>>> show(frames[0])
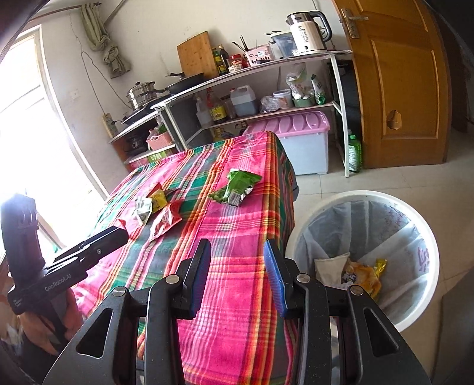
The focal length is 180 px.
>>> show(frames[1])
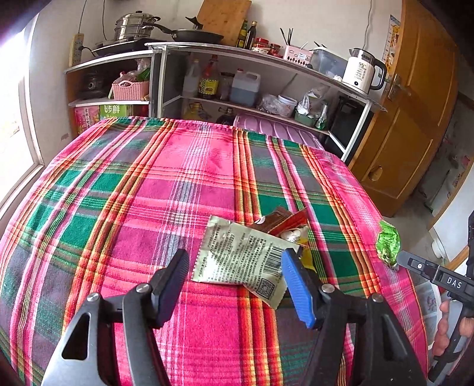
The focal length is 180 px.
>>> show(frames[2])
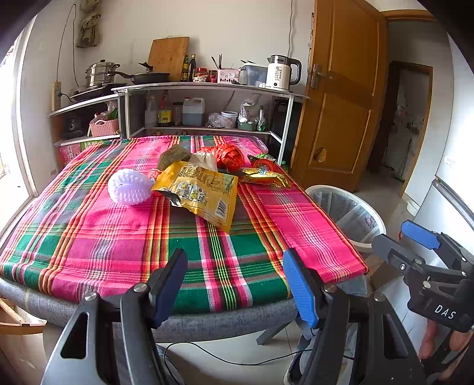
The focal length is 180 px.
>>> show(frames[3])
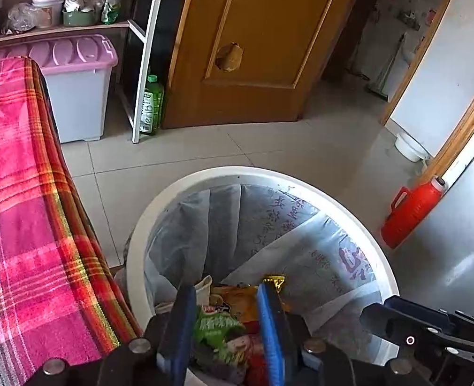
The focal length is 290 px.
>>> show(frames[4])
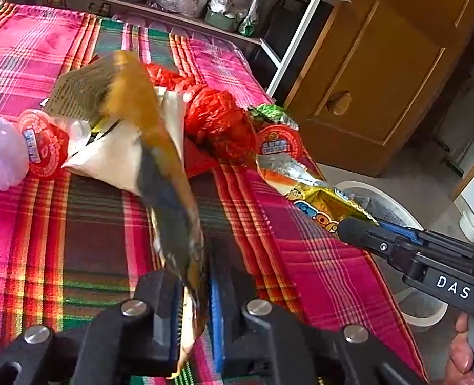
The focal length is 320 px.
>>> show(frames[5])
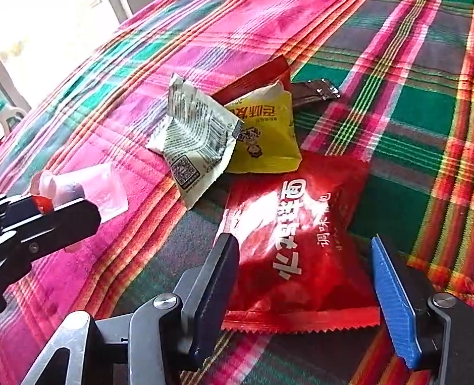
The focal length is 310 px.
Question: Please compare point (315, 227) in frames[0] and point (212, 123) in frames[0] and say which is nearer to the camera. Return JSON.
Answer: {"result": "point (315, 227) in frames[0]"}

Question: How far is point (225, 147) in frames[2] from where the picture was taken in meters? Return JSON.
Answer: {"result_m": 0.326}

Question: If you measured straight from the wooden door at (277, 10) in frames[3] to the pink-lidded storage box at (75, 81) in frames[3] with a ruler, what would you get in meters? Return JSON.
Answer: {"result_m": 0.793}

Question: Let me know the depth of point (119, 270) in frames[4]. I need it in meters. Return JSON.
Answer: {"result_m": 0.164}

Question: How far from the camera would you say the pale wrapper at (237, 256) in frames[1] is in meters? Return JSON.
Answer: {"result_m": 0.147}

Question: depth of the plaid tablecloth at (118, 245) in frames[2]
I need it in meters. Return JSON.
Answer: {"result_m": 0.186}

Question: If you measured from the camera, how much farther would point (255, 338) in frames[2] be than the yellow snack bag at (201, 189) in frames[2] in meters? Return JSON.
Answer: {"result_m": 0.273}

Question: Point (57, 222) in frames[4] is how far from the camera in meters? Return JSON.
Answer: {"result_m": 0.164}

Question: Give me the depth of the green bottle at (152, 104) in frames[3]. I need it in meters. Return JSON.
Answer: {"result_m": 0.990}

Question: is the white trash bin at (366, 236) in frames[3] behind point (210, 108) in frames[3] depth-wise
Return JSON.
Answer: {"result": false}

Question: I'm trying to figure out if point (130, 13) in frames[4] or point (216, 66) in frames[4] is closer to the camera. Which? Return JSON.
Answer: {"result": "point (216, 66) in frames[4]"}

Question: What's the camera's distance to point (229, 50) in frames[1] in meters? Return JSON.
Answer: {"result_m": 0.565}

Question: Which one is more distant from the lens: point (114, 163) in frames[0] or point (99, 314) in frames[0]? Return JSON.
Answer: {"result": "point (114, 163) in frames[0]"}

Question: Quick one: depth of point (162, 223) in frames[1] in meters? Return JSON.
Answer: {"result_m": 0.166}

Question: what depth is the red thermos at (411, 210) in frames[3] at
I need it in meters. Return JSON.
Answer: {"result_m": 0.918}

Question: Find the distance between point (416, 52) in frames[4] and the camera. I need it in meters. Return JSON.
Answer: {"result_m": 1.157}

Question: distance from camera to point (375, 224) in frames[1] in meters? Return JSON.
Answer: {"result_m": 0.233}

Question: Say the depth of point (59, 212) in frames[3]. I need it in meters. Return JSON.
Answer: {"result_m": 0.145}

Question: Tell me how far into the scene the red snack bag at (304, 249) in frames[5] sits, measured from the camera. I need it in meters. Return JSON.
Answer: {"result_m": 0.119}

